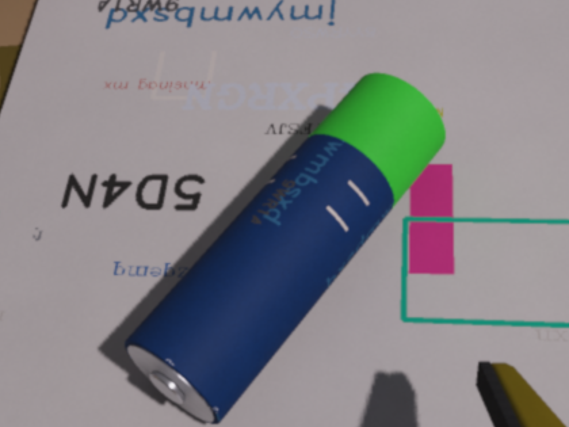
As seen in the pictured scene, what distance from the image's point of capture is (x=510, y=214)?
184mm

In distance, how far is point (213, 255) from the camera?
163mm

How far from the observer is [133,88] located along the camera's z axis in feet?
0.699

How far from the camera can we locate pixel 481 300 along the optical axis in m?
0.175

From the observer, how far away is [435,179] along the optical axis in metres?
0.191

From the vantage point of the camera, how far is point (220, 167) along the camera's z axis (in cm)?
19.8

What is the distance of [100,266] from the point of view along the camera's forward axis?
0.187 metres
